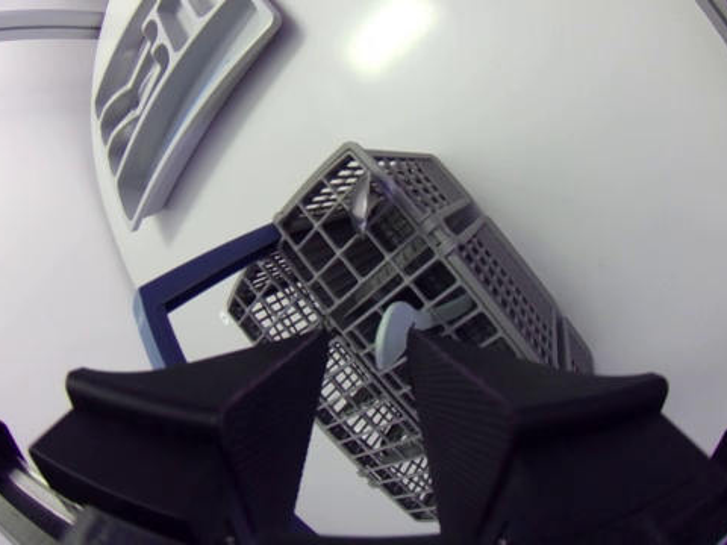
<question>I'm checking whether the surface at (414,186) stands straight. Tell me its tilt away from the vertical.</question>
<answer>3°.</answer>
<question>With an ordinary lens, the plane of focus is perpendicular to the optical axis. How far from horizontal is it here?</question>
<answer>34°.</answer>
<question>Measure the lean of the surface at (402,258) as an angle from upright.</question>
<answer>81°.</answer>
